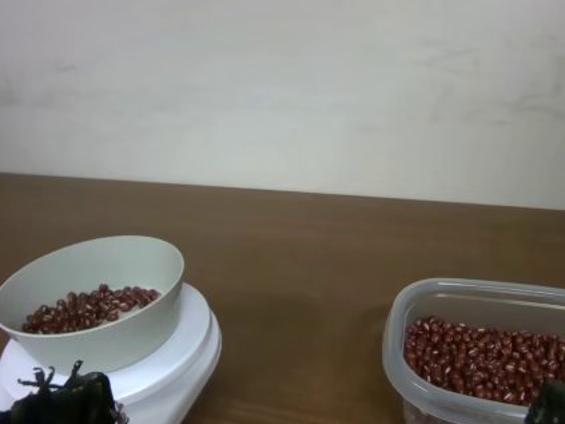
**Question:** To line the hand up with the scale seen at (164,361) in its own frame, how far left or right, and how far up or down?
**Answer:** Left 11.0 centimeters, down 12.4 centimeters.

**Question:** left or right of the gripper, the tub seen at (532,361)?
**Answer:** Right.

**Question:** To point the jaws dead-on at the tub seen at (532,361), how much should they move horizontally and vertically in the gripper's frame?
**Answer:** Right 13.1 centimeters, down 11.6 centimeters.

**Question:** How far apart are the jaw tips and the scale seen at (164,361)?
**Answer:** Around 22.9 centimeters.

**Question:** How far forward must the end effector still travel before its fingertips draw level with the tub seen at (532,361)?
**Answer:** Around 15.0 centimeters.

